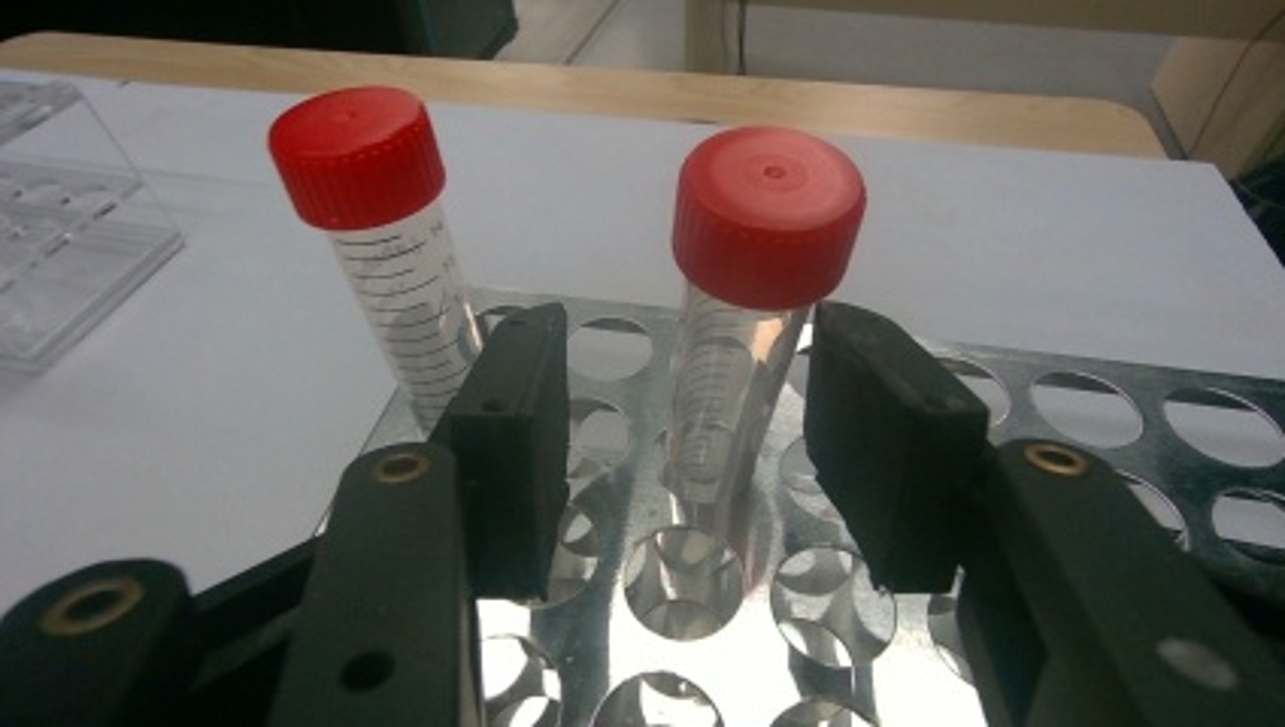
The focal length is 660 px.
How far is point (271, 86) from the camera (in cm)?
44.1
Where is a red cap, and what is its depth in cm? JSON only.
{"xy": [768, 210], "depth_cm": 6.9}
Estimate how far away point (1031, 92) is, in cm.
177.3
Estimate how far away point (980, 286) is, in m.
0.254
